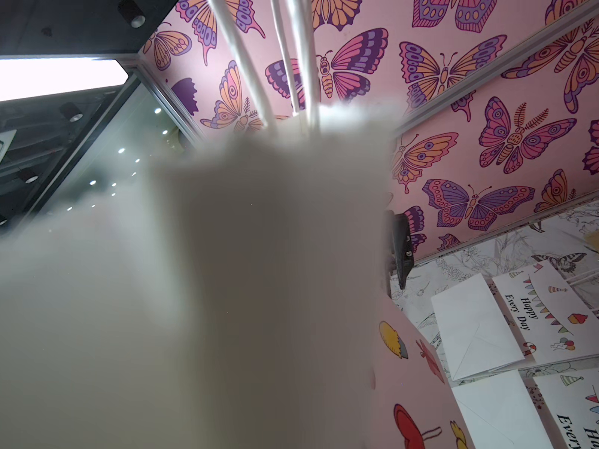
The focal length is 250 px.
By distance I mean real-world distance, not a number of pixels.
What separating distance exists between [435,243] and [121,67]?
995mm

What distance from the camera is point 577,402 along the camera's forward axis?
370 millimetres

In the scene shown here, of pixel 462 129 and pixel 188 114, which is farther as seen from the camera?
pixel 188 114

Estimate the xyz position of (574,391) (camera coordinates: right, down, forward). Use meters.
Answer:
(0.443, 0.251, 0.379)

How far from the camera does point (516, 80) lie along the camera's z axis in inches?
21.73

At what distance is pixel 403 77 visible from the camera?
0.607 meters

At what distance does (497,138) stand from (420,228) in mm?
307

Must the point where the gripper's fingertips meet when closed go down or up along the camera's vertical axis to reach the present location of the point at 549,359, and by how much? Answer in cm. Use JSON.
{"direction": "down", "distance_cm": 17.7}

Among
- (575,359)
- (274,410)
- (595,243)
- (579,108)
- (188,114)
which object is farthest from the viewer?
(188,114)

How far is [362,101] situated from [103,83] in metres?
0.613

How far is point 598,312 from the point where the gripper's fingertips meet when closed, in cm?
64.2

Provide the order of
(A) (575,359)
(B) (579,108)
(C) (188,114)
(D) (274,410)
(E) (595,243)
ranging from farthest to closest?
(C) (188,114) > (B) (579,108) > (E) (595,243) > (A) (575,359) > (D) (274,410)

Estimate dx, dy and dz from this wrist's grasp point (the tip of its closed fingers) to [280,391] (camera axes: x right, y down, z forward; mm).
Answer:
(-12, -8, -28)

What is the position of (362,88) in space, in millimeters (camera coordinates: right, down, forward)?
(167, -329, 640)

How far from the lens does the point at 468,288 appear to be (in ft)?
1.957

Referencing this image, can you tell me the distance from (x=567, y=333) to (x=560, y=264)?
0.529ft

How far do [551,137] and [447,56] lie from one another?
333 millimetres

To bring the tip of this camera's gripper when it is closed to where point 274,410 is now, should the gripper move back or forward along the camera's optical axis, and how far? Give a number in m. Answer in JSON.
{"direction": "back", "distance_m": 0.032}

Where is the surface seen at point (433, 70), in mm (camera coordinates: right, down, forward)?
(325, -349, 583)

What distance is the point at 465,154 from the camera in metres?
0.657

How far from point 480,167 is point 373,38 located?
42.6 cm

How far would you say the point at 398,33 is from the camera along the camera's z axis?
0.566m

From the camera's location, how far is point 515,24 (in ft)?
1.662

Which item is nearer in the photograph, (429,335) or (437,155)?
(429,335)

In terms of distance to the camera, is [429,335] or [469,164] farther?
[469,164]

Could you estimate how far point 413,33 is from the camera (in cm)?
55.9

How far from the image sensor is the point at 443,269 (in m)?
0.710
